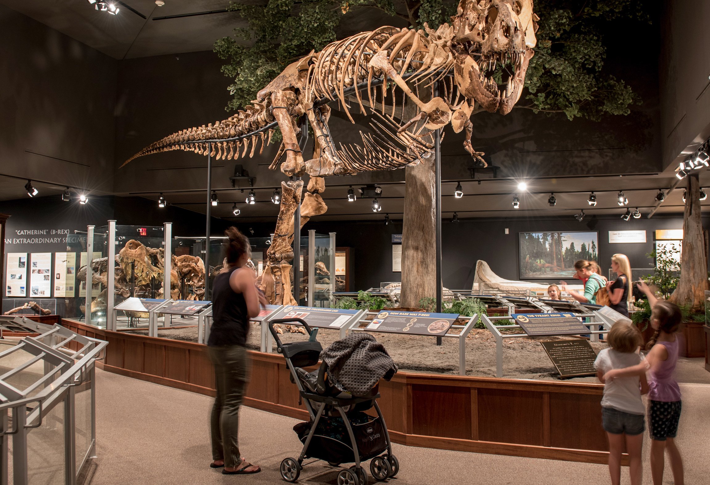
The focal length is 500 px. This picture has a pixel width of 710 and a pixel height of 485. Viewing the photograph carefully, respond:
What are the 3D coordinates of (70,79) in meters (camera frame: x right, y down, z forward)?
(-6.20, -3.56, 11.07)

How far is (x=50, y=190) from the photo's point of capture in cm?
1144

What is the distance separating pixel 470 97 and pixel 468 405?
2889mm

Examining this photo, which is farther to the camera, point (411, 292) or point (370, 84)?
point (411, 292)

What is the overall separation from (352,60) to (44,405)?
476 centimetres

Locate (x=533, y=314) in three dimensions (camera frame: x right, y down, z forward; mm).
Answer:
(1472, 595, 4135)

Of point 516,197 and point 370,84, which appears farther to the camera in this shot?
point 516,197

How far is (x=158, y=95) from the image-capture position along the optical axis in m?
12.0

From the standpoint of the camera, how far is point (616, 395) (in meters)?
2.78

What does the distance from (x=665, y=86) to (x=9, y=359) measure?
9796mm

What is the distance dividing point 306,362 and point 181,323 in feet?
20.2

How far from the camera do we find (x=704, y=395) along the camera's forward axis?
5.31m

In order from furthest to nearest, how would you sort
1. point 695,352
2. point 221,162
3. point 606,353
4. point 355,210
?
point 355,210 > point 221,162 > point 695,352 > point 606,353

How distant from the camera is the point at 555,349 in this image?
4.07 m

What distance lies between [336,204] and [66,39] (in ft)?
23.0

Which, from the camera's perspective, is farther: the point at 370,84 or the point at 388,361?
the point at 370,84

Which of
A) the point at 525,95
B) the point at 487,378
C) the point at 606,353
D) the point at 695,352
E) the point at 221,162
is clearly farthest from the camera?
the point at 221,162

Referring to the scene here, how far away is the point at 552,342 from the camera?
4.13 meters

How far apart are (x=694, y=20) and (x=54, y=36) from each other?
1172 centimetres

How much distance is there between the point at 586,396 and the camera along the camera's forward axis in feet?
11.4

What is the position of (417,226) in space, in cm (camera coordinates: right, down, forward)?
(98, -26, 793)

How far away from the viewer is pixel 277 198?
11058 mm

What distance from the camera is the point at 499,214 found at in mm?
14096
